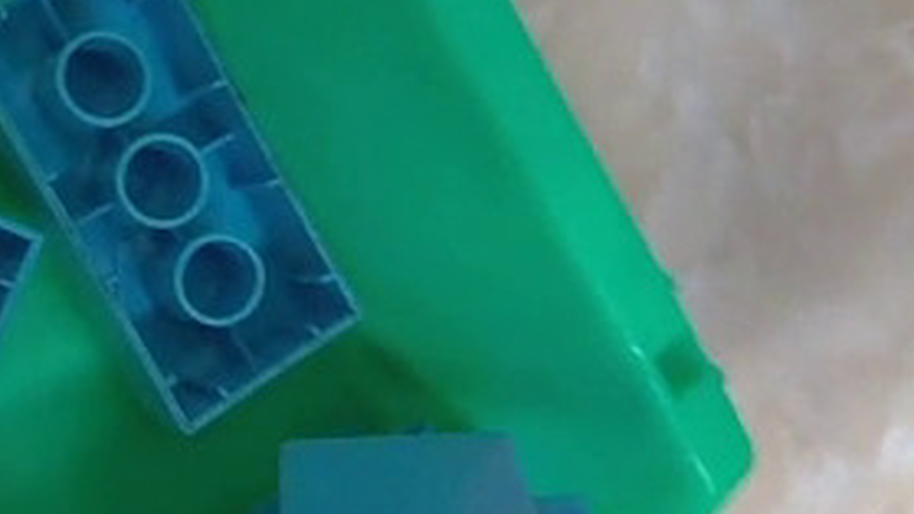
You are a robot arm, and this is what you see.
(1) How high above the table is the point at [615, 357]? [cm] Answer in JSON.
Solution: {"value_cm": 7.6}
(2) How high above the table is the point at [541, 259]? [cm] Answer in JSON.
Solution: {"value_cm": 7.3}
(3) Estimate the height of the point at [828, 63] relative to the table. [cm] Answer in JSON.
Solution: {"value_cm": 0.0}
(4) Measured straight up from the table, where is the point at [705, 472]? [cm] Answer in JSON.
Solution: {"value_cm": 7.8}
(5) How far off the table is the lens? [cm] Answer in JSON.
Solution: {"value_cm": 20.2}
